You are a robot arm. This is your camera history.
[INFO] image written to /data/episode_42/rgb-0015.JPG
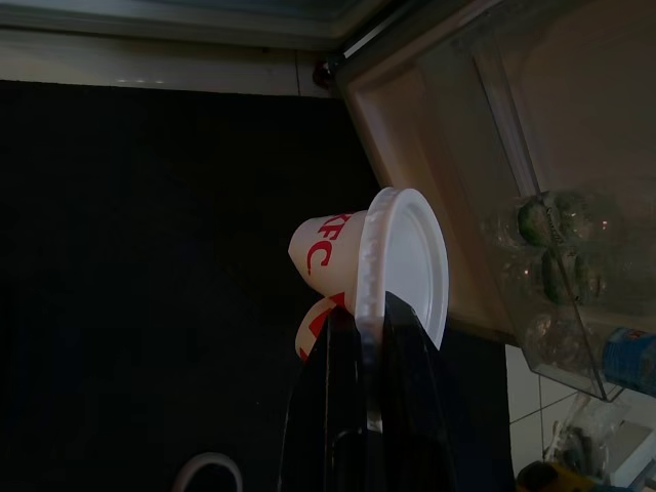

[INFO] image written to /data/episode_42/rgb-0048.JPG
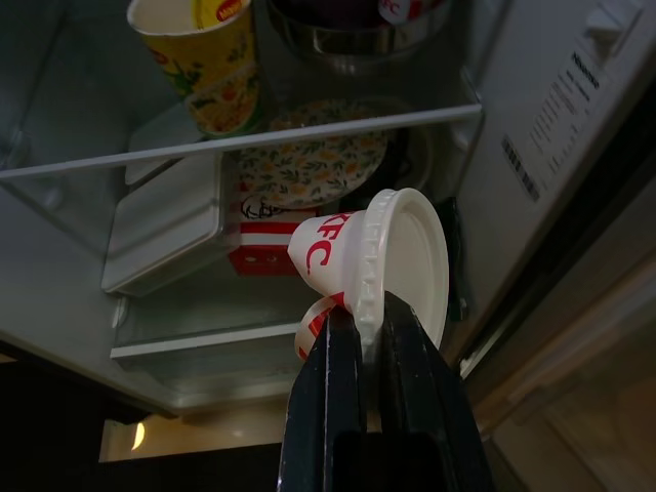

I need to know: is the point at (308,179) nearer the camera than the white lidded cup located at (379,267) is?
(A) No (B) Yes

(A) No

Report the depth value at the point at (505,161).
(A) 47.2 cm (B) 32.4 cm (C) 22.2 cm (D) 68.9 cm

(B) 32.4 cm

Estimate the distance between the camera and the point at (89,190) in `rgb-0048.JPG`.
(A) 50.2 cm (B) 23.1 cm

(A) 50.2 cm

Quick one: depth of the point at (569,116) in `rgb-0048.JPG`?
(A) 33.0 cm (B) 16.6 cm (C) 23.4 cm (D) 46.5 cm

(C) 23.4 cm

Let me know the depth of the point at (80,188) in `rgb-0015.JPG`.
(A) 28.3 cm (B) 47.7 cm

(B) 47.7 cm

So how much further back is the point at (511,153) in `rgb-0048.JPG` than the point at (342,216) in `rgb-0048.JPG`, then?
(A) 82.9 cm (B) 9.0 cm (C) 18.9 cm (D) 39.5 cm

(C) 18.9 cm

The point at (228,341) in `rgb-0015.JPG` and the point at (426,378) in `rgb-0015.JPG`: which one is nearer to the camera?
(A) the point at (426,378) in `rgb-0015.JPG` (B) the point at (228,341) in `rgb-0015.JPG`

(A) the point at (426,378) in `rgb-0015.JPG`

